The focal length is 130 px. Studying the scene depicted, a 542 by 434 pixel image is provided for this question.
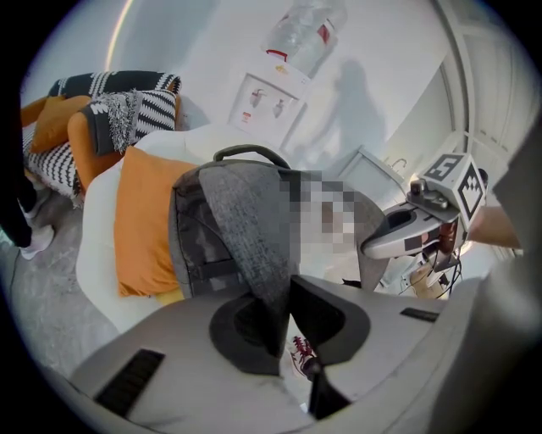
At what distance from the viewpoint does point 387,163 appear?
1.237m

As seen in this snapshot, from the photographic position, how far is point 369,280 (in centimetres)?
14.3

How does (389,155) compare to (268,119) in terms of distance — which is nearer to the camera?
(268,119)

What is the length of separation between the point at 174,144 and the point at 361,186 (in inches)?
47.01

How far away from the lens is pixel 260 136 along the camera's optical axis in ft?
1.806

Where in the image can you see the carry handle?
(250,153)

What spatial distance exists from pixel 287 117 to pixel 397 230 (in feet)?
1.969

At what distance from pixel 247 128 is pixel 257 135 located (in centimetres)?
5.4

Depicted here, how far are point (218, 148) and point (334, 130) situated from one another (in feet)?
2.824

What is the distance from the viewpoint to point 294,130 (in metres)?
0.808

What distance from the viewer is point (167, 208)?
0.223 m

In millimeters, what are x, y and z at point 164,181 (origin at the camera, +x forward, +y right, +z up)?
(228, -257, 71)

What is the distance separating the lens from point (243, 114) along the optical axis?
469 millimetres

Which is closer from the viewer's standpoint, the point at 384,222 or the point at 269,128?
the point at 384,222

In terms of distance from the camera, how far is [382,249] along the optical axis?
0.119 meters

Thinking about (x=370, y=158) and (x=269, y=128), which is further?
(x=370, y=158)

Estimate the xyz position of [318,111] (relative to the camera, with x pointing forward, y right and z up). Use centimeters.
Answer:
(72.0, 26.9, 69.8)

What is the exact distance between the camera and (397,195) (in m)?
0.757
